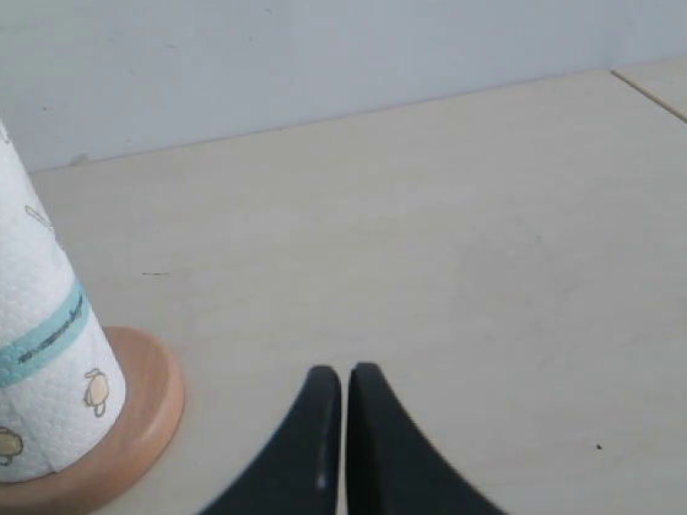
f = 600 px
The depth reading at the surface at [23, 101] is 0.618 m.
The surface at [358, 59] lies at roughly 0.646 m from the camera.
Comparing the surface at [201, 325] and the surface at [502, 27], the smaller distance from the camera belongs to the surface at [201, 325].
